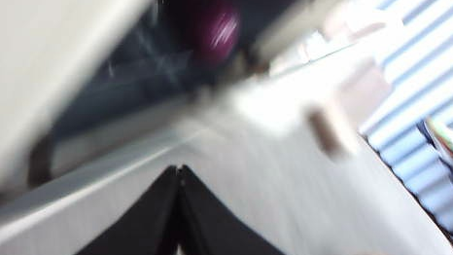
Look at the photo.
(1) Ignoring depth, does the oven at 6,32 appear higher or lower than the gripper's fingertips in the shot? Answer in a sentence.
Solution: The oven at 6,32 is higher in the shot.
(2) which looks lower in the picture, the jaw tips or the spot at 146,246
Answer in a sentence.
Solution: In the picture, the spot at 146,246 appears lower than the jaw tips.
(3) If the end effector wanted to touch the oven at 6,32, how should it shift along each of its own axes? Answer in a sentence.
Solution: Reaching the oven at 6,32 means the fingers travel 5 cm to the left, 4 cm up and 2 cm forward.
